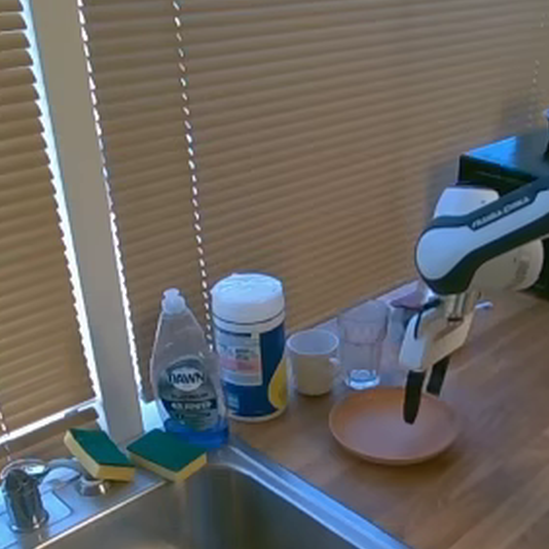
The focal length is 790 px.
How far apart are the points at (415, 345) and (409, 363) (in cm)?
2.7
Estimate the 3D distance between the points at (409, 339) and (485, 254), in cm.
19.7
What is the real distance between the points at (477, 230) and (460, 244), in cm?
2.8
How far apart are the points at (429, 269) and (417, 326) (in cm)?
11.1
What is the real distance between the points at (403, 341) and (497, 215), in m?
0.245
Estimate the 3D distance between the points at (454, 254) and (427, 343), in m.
0.166
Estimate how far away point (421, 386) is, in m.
1.144
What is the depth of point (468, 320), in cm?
122.3
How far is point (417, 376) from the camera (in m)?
1.135
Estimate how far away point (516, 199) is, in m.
0.891
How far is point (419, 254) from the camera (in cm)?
99.5
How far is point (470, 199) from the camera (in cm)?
105.8
